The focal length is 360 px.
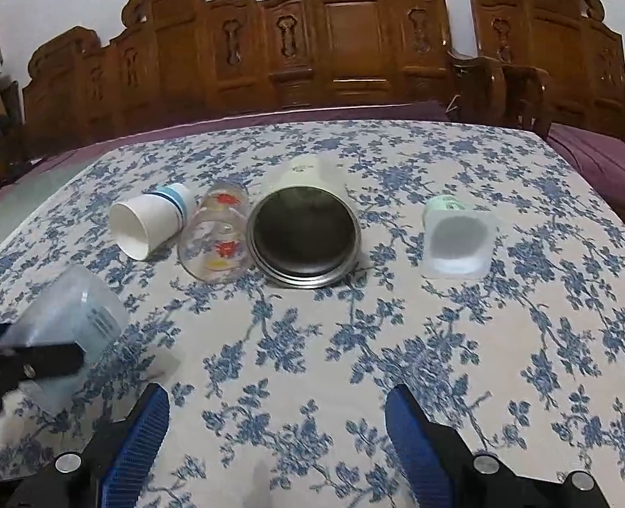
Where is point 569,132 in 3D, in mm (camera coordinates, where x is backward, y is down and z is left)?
(-965, -441, -880)

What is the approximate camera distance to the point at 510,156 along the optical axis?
0.527 m

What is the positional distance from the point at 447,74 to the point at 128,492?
4.664ft

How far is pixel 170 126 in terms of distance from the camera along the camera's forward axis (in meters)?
1.410

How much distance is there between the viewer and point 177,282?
33.1 cm

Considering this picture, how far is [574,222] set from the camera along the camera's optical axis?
0.363 m

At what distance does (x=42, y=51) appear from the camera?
1.308m

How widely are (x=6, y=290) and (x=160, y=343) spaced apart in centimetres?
30.1

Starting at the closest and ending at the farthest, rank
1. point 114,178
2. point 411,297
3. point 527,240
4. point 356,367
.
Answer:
point 356,367
point 411,297
point 527,240
point 114,178

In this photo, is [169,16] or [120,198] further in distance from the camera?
[169,16]

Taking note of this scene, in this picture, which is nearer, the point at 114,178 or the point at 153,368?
the point at 153,368

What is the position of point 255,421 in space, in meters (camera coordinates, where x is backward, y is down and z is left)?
(-0.208, 0.104, 0.034)

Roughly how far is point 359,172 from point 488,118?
0.456 metres

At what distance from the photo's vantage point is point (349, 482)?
0.171m

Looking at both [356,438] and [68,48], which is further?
[68,48]

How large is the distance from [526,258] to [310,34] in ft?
4.019

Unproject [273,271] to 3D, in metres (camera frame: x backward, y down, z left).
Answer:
(-0.304, 0.014, 0.033)

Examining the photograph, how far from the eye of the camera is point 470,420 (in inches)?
7.60

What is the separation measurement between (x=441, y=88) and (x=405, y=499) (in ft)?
4.384

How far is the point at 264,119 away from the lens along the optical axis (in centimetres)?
121.1

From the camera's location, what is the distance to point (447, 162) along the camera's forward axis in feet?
1.659

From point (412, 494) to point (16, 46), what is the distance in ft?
8.123

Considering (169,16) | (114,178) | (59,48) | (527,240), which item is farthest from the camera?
(59,48)
